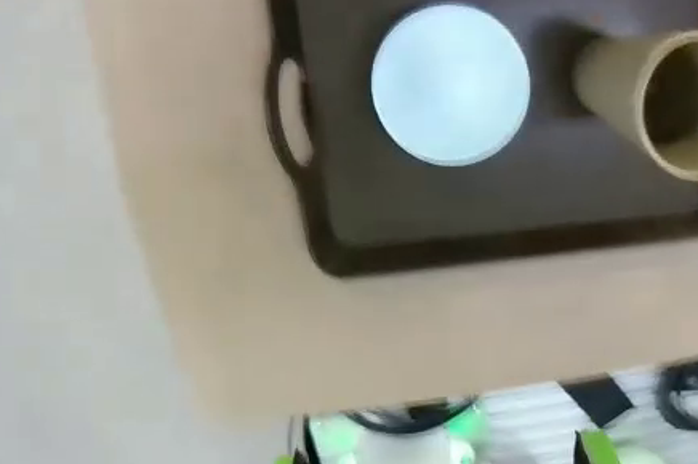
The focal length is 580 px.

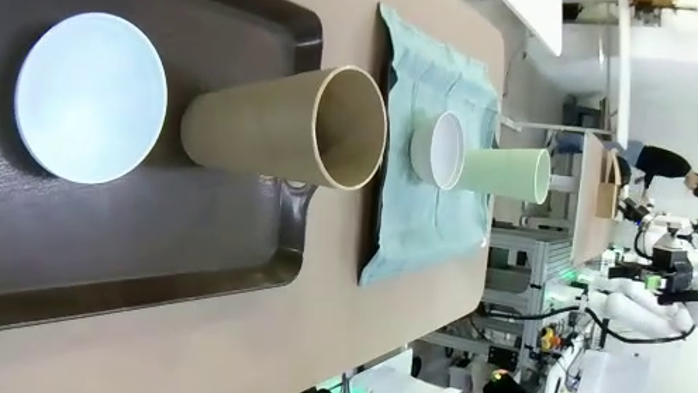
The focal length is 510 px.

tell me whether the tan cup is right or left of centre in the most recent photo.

left

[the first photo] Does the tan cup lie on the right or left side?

right

